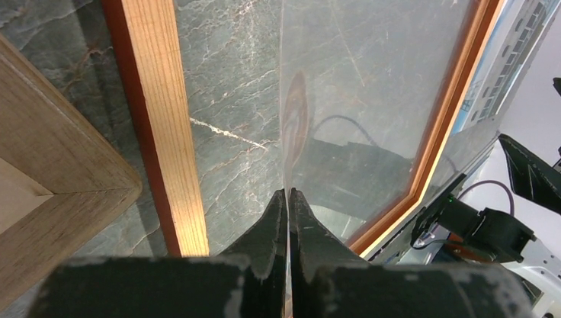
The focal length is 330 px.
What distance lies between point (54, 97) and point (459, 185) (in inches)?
28.47

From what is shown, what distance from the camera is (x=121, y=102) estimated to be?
12.0cm

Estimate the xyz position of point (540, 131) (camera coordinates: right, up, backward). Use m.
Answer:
(0.590, 0.062, -0.718)

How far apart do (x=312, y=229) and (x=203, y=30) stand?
86 mm

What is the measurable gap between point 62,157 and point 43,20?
39mm

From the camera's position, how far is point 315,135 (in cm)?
21.7

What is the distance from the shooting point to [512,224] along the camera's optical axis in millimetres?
560

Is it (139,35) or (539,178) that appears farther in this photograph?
(539,178)

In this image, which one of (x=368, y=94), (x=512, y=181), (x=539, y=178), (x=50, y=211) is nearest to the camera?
(x=50, y=211)

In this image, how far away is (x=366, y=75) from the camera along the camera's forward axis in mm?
226

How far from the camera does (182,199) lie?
0.469ft

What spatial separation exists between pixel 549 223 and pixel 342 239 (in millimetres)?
752

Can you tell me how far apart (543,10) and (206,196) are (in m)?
0.578

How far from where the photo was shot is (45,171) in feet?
0.295

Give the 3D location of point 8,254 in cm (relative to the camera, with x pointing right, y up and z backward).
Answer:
(-7.6, -2.6, -9.4)

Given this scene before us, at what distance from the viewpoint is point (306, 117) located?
0.201 metres

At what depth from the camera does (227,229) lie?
0.663 feet

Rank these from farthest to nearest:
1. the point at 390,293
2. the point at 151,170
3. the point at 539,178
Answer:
the point at 539,178, the point at 151,170, the point at 390,293

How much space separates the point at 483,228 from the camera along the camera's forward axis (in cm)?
57.2

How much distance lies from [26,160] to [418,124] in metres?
0.336

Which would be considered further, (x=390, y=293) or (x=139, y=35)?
(x=139, y=35)

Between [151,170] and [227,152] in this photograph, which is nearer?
[151,170]

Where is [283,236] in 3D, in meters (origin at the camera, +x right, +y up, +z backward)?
(0.001, -0.022, -0.094)
